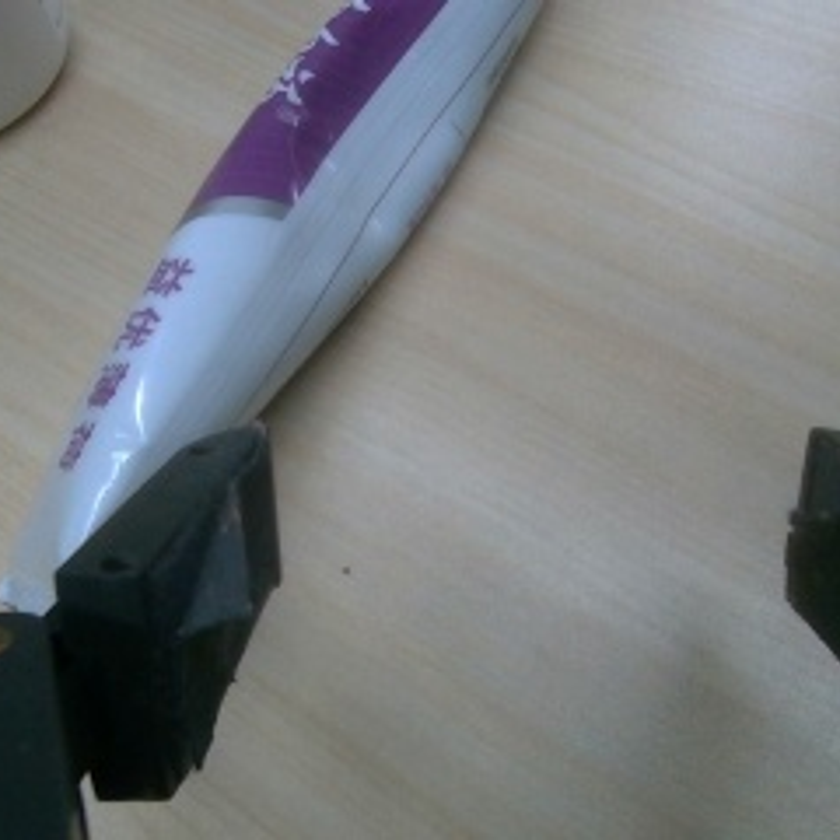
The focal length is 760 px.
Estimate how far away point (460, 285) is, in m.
0.159
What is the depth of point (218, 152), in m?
0.177
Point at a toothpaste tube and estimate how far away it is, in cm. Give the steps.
Position in the image: (323, 183)
Edge pixels: (176, 234), (325, 338)
Size in pixels = sqrt((325 - 176)**2 + (338 - 234)**2) = 182 px
Real size ~ 3.0 cm
Depth = focal length * real size / size in pixels = 760 * 3.0 / 182 = 12.5 cm
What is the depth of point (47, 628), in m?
0.065
